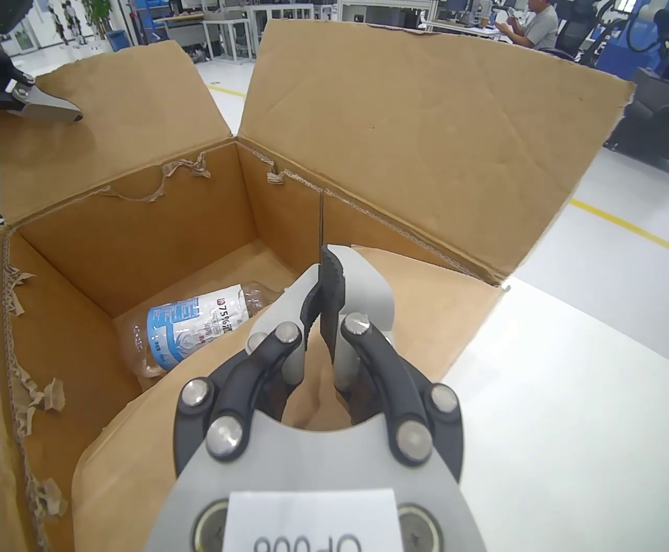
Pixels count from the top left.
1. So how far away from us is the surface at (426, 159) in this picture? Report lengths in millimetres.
165 millimetres
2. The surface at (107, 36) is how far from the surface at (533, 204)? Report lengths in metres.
6.928 metres
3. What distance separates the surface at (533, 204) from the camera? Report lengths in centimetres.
13.5 centimetres
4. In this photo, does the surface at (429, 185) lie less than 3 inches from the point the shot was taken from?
no
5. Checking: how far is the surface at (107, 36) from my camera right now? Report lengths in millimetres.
3968 millimetres
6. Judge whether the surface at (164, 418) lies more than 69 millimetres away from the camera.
yes
